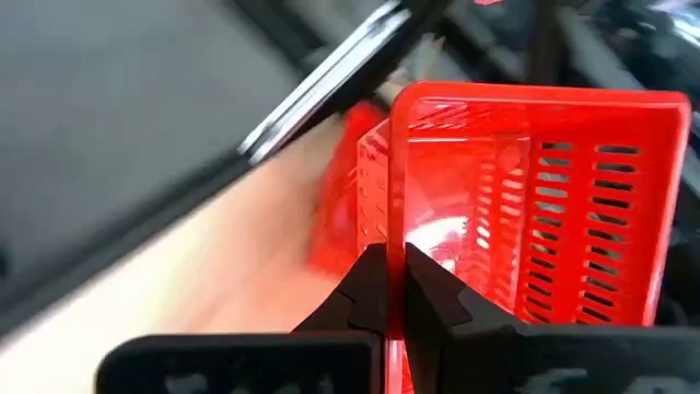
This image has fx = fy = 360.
Q1. The spot at (92, 364) further away than the spot at (119, 240)?
A) No
B) Yes
A1. A)

Q2. The red basket at (526, 198) or the spot at (299, 172): which one is farther away from the camera?
A) the spot at (299, 172)
B) the red basket at (526, 198)
A2. A)

Q3. which one closer to camera, the spot at (283, 298) or the spot at (6, 34)?
A) the spot at (283, 298)
B) the spot at (6, 34)
A3. A)

Q4. Depth of the spot at (487, 153) from the viewer?
A) 40.6 centimetres
B) 63.3 centimetres
C) 16.7 centimetres
D) 26.1 centimetres
A4. C)

